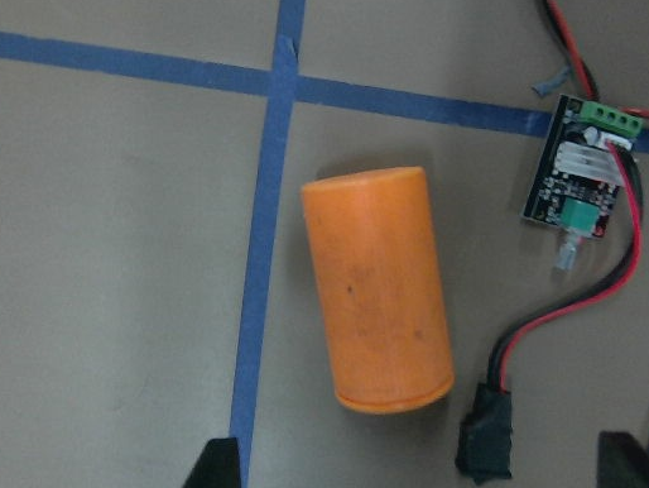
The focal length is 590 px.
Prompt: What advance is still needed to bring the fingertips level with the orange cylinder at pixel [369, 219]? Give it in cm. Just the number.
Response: 4.1

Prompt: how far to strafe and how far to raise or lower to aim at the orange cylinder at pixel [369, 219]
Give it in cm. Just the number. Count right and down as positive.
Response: [-1.2, -5.9]

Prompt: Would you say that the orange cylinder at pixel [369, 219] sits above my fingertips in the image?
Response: yes

